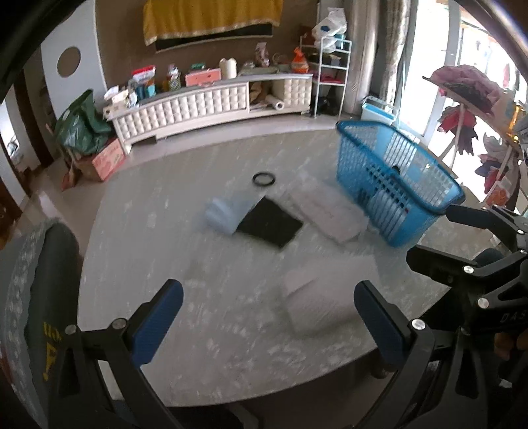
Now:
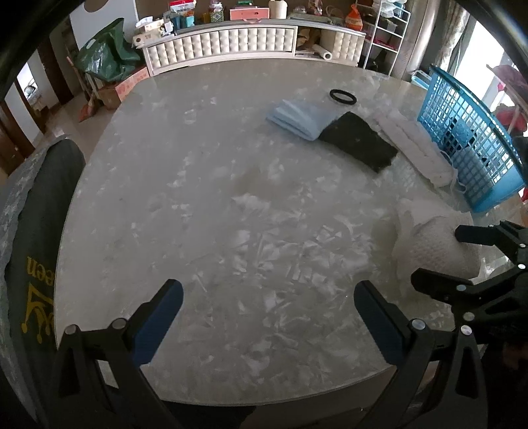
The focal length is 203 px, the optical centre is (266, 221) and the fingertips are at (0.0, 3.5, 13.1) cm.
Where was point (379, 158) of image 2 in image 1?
[282, 236]
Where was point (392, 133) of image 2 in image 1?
[302, 204]
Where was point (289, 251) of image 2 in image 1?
[217, 314]
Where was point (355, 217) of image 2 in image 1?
[262, 286]
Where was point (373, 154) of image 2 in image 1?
[279, 234]
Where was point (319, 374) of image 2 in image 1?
[246, 385]
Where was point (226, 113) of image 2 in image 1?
[175, 217]
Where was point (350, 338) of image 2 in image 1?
[262, 363]
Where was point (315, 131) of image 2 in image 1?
[234, 225]
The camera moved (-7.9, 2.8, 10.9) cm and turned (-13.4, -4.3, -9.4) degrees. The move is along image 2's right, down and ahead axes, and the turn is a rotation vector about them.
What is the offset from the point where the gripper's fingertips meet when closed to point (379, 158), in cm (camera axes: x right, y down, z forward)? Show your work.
Same point in image 1: (282, 236)
Lens distortion: too large to triangulate
Depth ~ 20.5 cm
Right of the camera ~ 13.3 cm
Down from the camera ~ -7.4 cm
From the fingertips = (right, down, depth) - fingertips = (13.3, -7.4, 20.5) - (0.0, 3.5, 13.1) = (13.3, -10.9, 7.4) cm
If I closed now, would that point be between the fingertips? no
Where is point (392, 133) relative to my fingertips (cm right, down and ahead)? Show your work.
Same point in image 1: (302, 204)
Lens distortion: too large to triangulate
Depth ~ 23.1 cm
Right of the camera ~ 18.2 cm
Down from the camera ~ -12.8 cm
From the fingertips = (right, down, depth) - fingertips = (18.2, -12.8, 23.1) - (0.0, 3.5, 13.1) = (18.2, -16.3, 10.0) cm
If I closed now, would that point be between the fingertips? no
